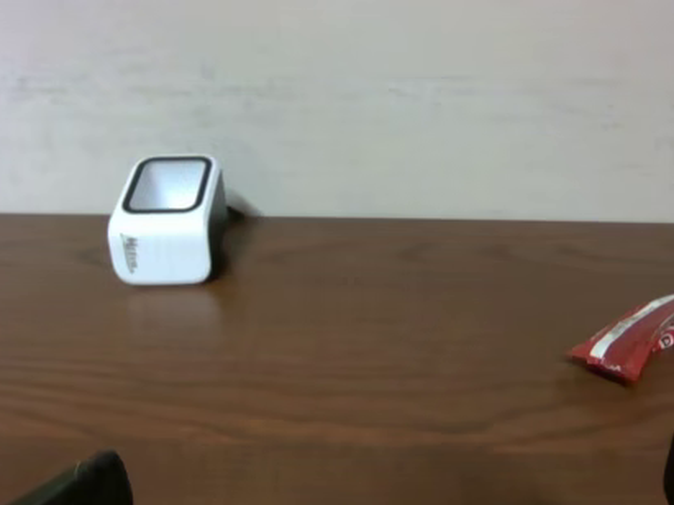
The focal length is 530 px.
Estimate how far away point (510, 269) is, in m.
0.515
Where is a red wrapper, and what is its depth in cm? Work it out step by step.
Position in the image: (656, 325)
Opposite edges: (643, 306), (669, 345)
Apparent size = √((669 − 643)² + (345 − 306)²) = 47 px
Actual size ≈ 3.4 cm
Depth = focal length × actual size ÷ apparent size = 530 × 3.4 ÷ 47 = 38.3 cm
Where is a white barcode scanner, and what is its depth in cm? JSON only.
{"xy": [168, 222], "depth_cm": 45.7}
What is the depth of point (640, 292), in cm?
47.7
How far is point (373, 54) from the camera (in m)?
0.526
